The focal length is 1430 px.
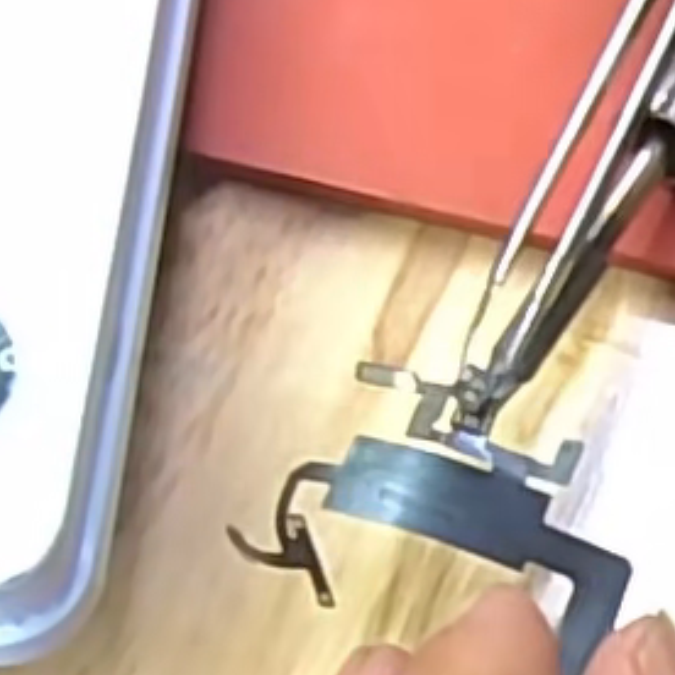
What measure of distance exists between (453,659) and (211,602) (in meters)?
0.050

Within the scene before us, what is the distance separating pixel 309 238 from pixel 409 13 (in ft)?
0.099

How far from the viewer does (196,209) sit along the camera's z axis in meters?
0.179

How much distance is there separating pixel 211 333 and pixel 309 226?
0.059 ft

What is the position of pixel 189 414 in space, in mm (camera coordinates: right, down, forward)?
(-17, 9, 167)

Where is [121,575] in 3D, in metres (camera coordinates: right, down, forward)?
(-0.024, 0.027, 0.160)

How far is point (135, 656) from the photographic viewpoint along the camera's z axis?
15.5 cm

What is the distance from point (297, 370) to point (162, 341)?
1.7cm

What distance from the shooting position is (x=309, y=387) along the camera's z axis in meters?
0.167

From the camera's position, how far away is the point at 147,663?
0.155m

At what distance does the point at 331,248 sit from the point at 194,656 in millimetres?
52

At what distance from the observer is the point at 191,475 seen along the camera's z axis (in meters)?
0.164

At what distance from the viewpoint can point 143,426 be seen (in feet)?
0.548

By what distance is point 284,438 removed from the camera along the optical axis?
16.4cm

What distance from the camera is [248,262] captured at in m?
0.175

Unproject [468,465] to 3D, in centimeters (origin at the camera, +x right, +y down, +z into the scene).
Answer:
(1.3, 1.3, 14.3)

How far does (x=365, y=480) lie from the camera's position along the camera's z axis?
0.142 meters
